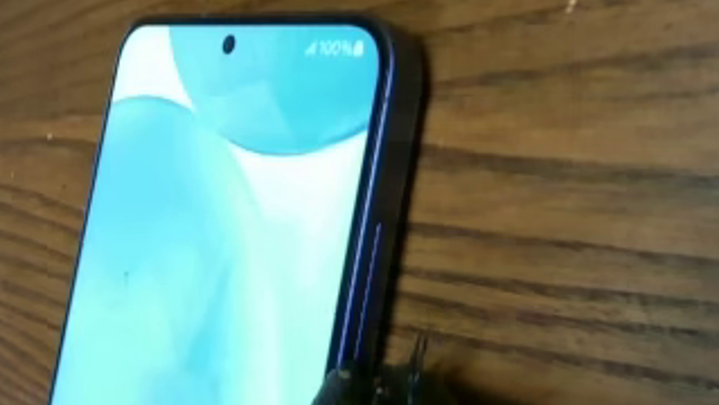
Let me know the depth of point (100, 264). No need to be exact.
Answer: 0.14 m
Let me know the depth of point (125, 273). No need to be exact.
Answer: 0.14 m
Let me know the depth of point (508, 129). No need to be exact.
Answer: 0.10 m
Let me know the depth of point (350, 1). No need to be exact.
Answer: 0.12 m
